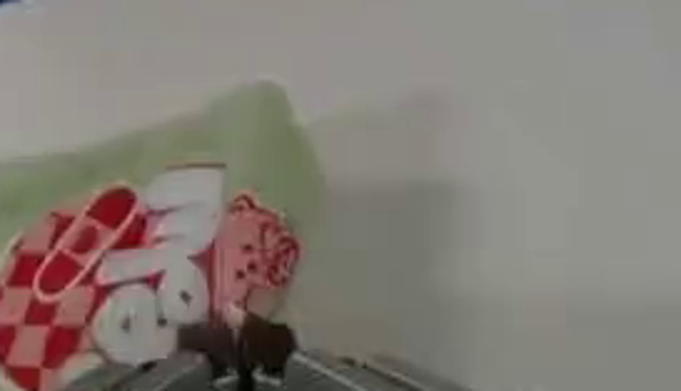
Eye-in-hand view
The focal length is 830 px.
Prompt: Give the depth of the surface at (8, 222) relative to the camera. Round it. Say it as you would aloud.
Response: Thirty-two centimetres.

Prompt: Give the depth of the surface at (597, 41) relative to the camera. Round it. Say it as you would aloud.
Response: Thirty centimetres.

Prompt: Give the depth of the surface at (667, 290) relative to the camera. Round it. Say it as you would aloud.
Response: Twenty-two centimetres.

